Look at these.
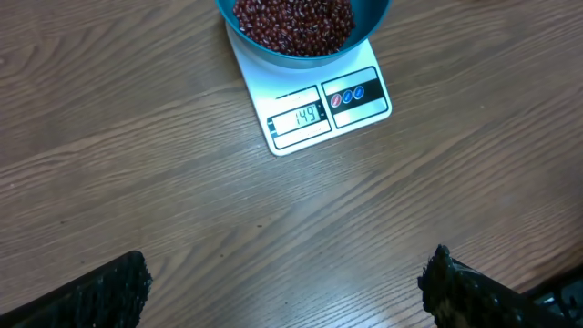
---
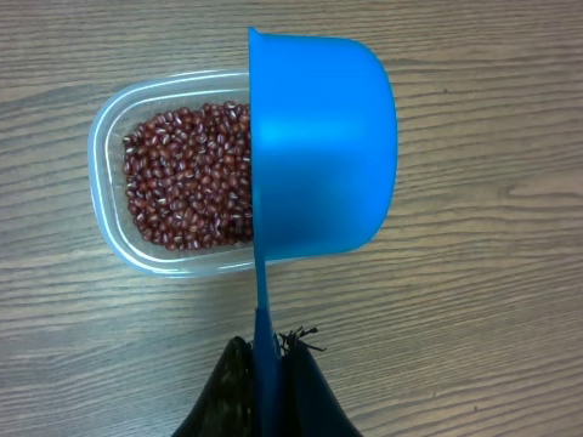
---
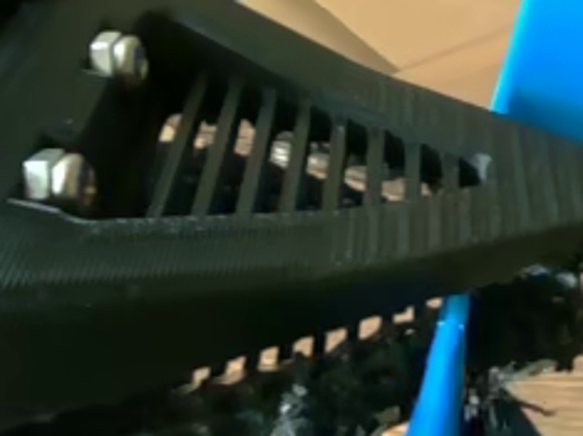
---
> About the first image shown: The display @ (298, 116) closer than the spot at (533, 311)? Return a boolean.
False
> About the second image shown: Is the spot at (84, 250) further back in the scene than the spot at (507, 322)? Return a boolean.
False
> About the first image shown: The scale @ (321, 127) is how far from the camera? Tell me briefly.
That's 13.3 inches.
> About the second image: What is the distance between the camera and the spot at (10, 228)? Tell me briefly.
Estimated at 10.7 inches.
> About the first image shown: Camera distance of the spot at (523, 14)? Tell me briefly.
15.4 inches or so.
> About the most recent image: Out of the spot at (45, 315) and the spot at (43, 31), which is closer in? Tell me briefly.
The spot at (45, 315) sits closer.
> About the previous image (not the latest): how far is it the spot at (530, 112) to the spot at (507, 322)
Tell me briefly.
I'd say 7.5 inches.
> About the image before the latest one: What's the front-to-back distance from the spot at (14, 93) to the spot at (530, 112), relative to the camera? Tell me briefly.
That's about 3.6 inches.
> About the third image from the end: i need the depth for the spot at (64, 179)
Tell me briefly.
It's 12.8 inches away.
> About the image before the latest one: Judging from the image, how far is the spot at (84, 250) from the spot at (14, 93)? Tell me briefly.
That's roughly 4.8 inches.
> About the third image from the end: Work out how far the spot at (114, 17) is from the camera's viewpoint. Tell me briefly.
Roughly 13.7 inches.
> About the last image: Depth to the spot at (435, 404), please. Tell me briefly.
That's 3.1 inches.
